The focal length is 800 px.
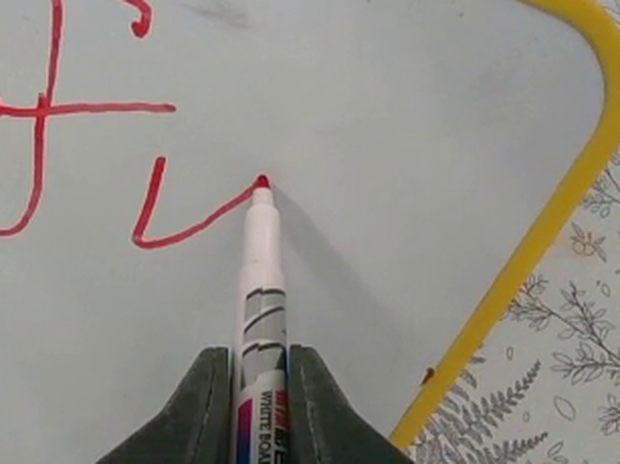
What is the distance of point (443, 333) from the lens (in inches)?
7.82

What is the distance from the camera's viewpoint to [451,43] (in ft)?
0.540

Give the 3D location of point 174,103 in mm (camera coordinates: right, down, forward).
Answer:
(-31, -29, 180)

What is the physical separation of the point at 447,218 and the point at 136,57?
7.9 centimetres

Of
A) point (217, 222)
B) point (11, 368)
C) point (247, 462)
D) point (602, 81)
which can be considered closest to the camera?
point (247, 462)

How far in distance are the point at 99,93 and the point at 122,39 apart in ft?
0.048

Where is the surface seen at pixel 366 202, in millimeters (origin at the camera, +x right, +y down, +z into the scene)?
(13, -7, 185)

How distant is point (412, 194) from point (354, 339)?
0.144ft

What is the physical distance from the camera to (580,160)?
0.172 metres

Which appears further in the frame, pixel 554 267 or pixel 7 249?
pixel 554 267

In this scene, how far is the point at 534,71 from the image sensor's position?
0.540ft

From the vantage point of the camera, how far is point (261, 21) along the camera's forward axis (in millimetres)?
169

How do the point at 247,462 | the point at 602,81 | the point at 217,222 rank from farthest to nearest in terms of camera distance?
the point at 217,222
the point at 602,81
the point at 247,462

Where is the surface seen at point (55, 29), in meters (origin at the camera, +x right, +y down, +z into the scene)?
(-0.057, -0.045, 0.176)

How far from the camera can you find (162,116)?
0.597ft

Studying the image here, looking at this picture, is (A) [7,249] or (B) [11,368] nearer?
(A) [7,249]

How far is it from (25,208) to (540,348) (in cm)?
21.0

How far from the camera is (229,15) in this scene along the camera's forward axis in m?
0.169

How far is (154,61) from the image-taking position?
0.176 m

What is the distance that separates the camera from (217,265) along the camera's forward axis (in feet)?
0.653

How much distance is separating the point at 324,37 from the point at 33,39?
6.6cm

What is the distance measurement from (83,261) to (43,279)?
1.4 cm

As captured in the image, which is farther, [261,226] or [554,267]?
[554,267]
